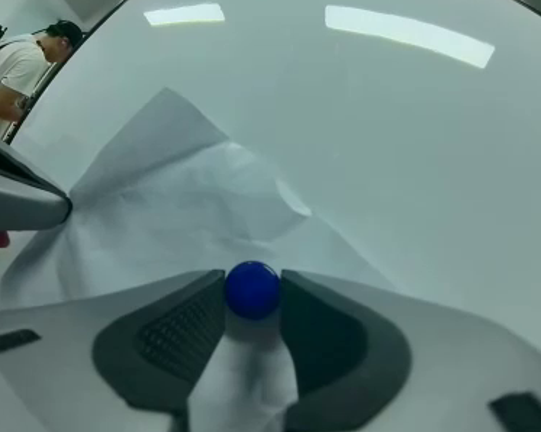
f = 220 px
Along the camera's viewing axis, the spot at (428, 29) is 0.130 m out.
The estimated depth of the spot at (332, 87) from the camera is 0.132 m.
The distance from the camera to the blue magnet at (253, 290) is 0.121 m.
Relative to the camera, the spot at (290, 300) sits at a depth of 0.111 m.
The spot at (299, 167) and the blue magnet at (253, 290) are 0.074 m apart.
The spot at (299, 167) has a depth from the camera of 0.126 m.
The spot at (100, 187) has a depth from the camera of 0.140 m.
